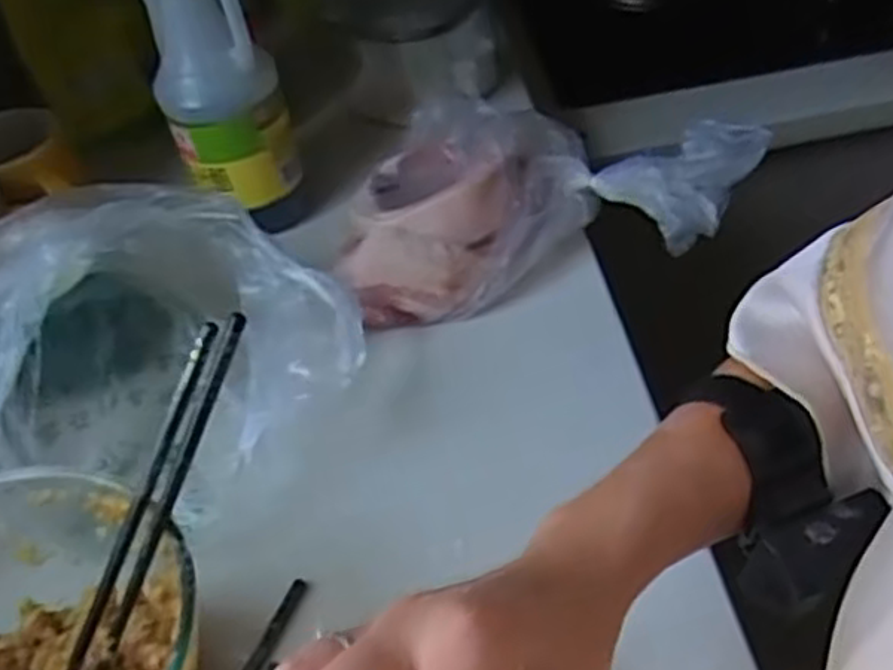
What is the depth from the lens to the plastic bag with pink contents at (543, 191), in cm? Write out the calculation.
Edge pixels: (337, 265), (770, 133)
True span across the view ≈ 33.0 cm
Span in the image = sqrt((770 - 337)^2 + (265 - 133)^2) = 453 px
Focal length ≈ 930 px
Distance from the camera = focal length * true span / span in the image = 930 * 33.0 / 453 = 67.7 cm
